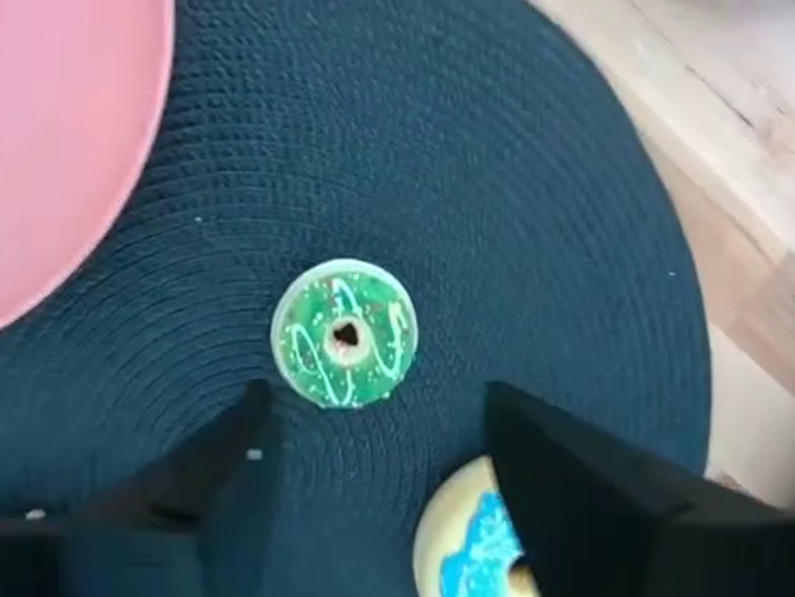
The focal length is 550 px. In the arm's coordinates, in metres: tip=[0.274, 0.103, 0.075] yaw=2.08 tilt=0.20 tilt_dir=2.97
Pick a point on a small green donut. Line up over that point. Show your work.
Small green donut: at (344, 339)
Going straight down, the gripper lands at: (332, 320)
Offset right in the picture ≈ 0.004 m
Offset up in the picture ≈ -0.007 m
Picture right, in the arm's axes = (cos(yaw), sin(yaw)) = (cos(2.08), sin(2.08)) = (-0.487, 0.873)
Picture up, in the arm's axes = (-sin(yaw), cos(yaw)) = (-0.873, -0.487)
Move = offset right × picture right + offset up × picture up = 0.004 × (-0.487, 0.873) + (-0.007) × (-0.873, -0.487) = (0.004, 0.007) m
Goal = tip + move = (0.274, 0.103) + (0.004, 0.007) = (0.278, 0.110) m
Length of the move = √(0.004² + 0.007²) = 0.008 m
Already lined up (within 0.02 m)? 0.008 < 0.02, so yes
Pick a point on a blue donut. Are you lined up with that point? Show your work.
Blue donut: at (476, 545)
Going straight down, the gripper lands at: (332, 320)
Offset right in the picture ≈ 0.049 m
Offset up in the picture ≈ -0.079 m
Picture right, in the arm's axes = (cos(yaw), sin(yaw)) = (cos(2.08), sin(2.08)) = (-0.487, 0.873)
Picture up, in the arm's axes = (-sin(yaw), cos(yaw)) = (-0.873, -0.487)
Move = offset right × picture right + offset up × picture up = 0.049 × (-0.487, 0.873) + (-0.079) × (-0.873, -0.487) = (0.045, 0.081) m
Goal = tip + move = (0.274, 0.103) + (0.045, 0.081) = (0.319, 0.184) m
Length of the move = √(0.045² + 0.081²) = 0.093 m
Lined up (within 0.02 m)? 0.093 ≥ 0.02, so no
